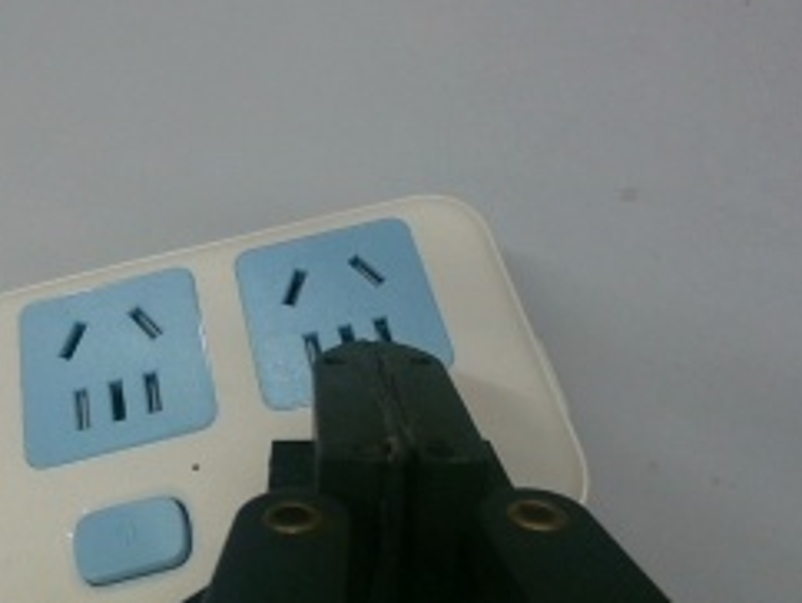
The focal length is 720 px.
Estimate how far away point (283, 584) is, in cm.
6.3
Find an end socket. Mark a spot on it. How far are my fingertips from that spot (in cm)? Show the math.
Where the fingertips would meet: at (363, 402), depth ≈ 11.2 cm
End socket: at (336, 313), depth ≈ 13.0 cm
Forward = object depth − fingertip depth = 13.0 − 11.2 = 1.8 cm
Right of the fingertips ≈ -0.4 cm
Down from the fingertips ≈ -1.5 cm
Straight-line distance = √(forward² + right² + down²) = √(1.8² + (-0.4)² + (-1.5)²) = 2.4 cm
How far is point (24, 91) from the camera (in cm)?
20.8
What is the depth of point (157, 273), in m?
0.137
